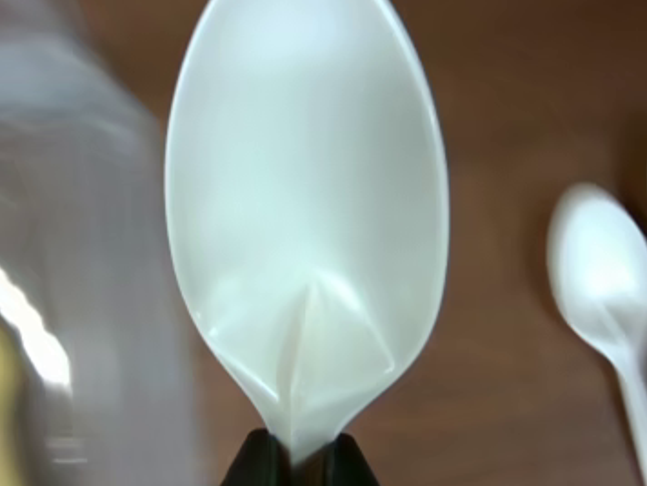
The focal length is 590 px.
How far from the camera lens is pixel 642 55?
0.779 feet

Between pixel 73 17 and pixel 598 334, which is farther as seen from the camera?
pixel 73 17

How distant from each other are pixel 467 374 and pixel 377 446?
1.82 inches

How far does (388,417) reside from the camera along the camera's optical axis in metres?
0.237

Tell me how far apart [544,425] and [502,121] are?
12.1 centimetres

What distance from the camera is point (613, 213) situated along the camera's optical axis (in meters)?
0.230

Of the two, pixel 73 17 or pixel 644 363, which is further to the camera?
pixel 73 17

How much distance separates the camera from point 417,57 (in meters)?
0.242

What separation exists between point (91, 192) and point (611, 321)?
0.217 m

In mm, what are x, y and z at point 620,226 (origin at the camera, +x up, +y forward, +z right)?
(6, 230, 114)

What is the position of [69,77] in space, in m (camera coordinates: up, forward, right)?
(0.072, 0.251, -0.110)

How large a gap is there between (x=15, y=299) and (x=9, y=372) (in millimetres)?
31

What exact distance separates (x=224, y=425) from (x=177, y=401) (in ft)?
0.072

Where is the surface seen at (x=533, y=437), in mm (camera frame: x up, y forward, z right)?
(-76, 233, 82)

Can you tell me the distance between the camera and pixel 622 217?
23.0 cm

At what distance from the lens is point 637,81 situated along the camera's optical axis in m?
0.237

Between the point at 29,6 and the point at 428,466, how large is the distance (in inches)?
10.17

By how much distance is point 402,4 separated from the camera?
0.244m

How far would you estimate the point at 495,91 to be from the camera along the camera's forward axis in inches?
9.45

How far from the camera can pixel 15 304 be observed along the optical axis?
0.812ft
